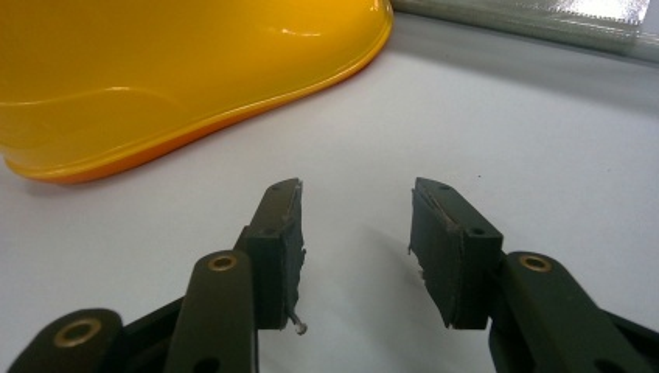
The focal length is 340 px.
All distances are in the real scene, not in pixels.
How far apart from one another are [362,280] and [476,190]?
0.06m

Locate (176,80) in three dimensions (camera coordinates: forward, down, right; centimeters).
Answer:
(16.0, -5.0, -7.3)

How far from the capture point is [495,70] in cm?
17.8

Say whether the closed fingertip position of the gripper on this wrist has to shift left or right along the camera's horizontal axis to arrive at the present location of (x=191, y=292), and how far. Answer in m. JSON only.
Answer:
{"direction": "left", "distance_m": 0.033}

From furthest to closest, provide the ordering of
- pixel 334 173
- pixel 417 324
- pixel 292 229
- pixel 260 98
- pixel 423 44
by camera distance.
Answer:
1. pixel 423 44
2. pixel 260 98
3. pixel 334 173
4. pixel 417 324
5. pixel 292 229

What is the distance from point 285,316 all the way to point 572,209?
11.6 centimetres

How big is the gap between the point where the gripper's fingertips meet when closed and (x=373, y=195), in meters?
0.03

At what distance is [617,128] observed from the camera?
0.15 meters

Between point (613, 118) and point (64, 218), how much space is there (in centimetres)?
25.0

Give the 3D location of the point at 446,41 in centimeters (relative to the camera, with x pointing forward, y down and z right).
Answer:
(19.9, -8.6, 7.0)

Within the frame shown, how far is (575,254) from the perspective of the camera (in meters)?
0.12

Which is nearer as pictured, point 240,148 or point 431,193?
point 431,193

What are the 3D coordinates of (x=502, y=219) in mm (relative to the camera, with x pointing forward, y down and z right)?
(127, 13, 66)

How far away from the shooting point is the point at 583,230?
121mm

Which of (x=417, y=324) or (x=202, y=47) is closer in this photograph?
(x=417, y=324)

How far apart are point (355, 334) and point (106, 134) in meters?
0.14

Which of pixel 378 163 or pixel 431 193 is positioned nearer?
pixel 431 193

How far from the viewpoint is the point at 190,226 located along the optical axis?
5.56 inches

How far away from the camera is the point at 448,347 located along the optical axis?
0.10 metres

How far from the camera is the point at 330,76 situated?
182mm

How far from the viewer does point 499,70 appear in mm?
178

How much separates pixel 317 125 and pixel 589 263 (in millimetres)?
123

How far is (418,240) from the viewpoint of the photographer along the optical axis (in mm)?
92

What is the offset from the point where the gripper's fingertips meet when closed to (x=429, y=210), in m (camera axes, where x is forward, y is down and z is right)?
(-0.028, 0.000, 0.016)

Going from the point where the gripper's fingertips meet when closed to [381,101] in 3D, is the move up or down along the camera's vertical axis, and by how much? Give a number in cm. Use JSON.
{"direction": "up", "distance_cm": 5.0}

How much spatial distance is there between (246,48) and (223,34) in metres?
0.01

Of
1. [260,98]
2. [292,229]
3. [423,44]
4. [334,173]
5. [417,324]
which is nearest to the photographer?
[292,229]
